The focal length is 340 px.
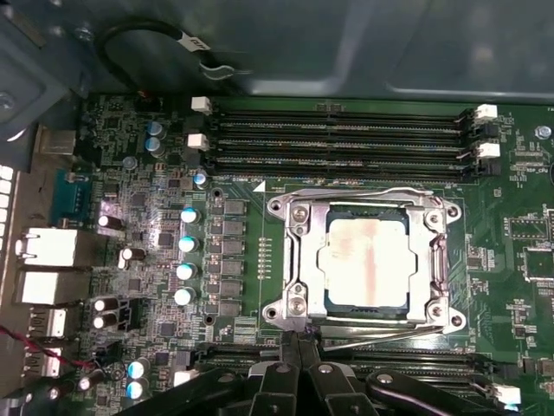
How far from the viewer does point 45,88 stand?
13.7 cm

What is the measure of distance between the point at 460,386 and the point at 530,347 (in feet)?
0.14

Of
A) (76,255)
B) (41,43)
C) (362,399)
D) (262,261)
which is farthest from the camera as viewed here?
(262,261)

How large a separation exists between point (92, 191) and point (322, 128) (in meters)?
0.13

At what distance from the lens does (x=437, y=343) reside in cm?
17.3

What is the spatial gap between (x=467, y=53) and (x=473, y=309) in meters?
0.12

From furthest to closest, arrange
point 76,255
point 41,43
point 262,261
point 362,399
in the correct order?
point 262,261, point 76,255, point 41,43, point 362,399

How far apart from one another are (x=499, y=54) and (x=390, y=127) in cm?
5.8

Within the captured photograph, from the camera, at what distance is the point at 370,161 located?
0.19 m

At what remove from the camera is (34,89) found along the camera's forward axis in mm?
133

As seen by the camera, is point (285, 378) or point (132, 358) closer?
point (285, 378)

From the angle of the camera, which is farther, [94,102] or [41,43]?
[94,102]

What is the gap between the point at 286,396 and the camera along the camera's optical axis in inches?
3.57

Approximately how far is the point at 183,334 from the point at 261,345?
41 millimetres

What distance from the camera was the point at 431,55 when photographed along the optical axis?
0.16 m

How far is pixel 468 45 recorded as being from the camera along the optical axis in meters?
0.15

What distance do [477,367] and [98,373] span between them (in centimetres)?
18.9

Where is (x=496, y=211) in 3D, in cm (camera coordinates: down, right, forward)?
(-0.1, 11.9, 18.4)

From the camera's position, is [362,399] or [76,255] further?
[76,255]

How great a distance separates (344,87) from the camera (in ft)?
0.61

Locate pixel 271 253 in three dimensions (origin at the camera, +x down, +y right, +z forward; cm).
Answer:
(2.2, -0.2, 18.2)

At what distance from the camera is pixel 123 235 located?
186 mm

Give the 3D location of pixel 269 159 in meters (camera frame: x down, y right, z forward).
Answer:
(-0.030, -0.003, 0.189)
